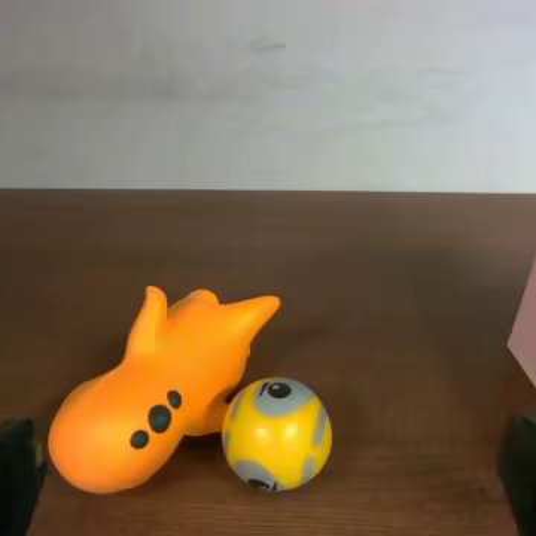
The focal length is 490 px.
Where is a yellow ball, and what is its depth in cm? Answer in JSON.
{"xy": [276, 432], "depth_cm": 23.4}
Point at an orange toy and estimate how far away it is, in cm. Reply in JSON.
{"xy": [152, 402], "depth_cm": 24.9}
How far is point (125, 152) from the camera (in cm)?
60.3
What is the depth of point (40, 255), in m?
0.48
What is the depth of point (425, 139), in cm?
57.9
